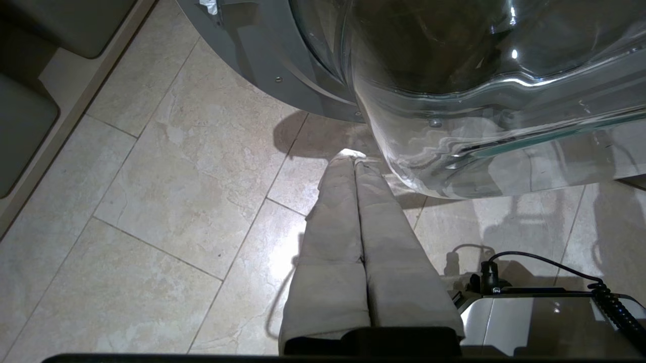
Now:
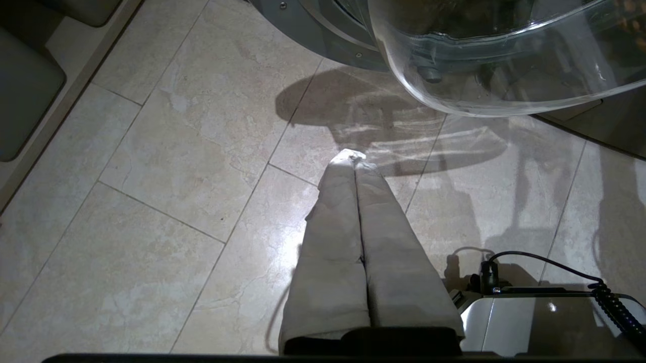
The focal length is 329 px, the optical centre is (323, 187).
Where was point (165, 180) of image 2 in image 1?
[161, 215]
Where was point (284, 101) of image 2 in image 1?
[282, 133]
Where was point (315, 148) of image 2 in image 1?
[313, 181]
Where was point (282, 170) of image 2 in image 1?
[280, 205]
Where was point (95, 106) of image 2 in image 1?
[89, 138]
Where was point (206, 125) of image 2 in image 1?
[203, 158]
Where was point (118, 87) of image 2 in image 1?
[113, 119]
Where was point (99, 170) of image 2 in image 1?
[93, 205]
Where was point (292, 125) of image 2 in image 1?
[291, 157]
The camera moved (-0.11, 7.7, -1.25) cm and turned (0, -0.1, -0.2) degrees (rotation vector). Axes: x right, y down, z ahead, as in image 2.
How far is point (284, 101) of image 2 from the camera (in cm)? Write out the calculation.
Match in image 1: (282, 133)
Lens distortion: small
Corrected for the turn = (282, 133) rotated by (0, 0.1, 0.2) degrees = (283, 133)
Shift in y = 133 - 101 = 32 px
Pixels from centre = 133 - 187 = -54 px
Depth = (focal length * move down - pixels from centre * move ahead) / shift = (329 * 7.7 - (-54) * (-1.25)) / 32 = (2533.3 - 67.5) / 32 = 2465.8 / 32 = 77.1 cm
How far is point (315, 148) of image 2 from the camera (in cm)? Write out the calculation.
Match in image 1: (313, 181)
Lens distortion: small
Corrected for the turn = (313, 181) rotated by (0, 0.1, 0.2) degrees = (314, 181)
Shift in y = 181 - 148 = 33 px
Pixels from centre = 181 - 187 = -6 px
Depth = (focal length * move down - pixels from centre * move ahead) / shift = (329 * 7.7 - (-6) * (-1.25)) / 33 = (2533.3 - 7.5) / 33 = 2525.8 / 33 = 76.5 cm
